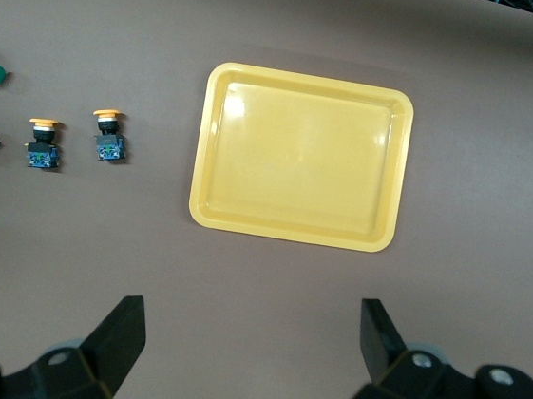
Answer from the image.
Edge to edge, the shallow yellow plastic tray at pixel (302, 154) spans 33.3 centimetres.
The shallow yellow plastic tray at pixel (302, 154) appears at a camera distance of 61.3 centimetres.
